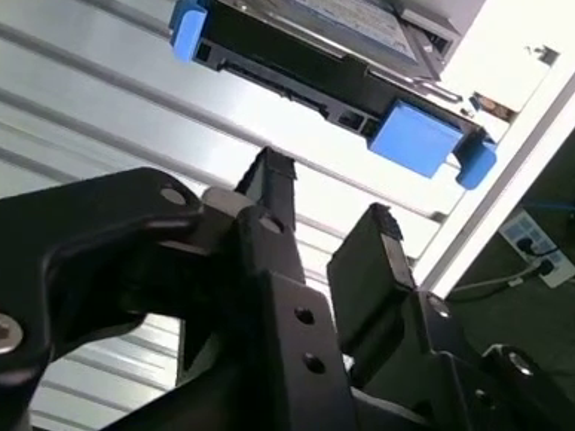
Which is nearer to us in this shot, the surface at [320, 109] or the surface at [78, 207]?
surface at [78, 207]

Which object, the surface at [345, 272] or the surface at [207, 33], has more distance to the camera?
surface at [207, 33]

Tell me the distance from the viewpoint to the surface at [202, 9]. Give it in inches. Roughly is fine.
7

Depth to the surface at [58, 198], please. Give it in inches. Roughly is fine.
4

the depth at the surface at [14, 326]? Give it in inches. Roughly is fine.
3

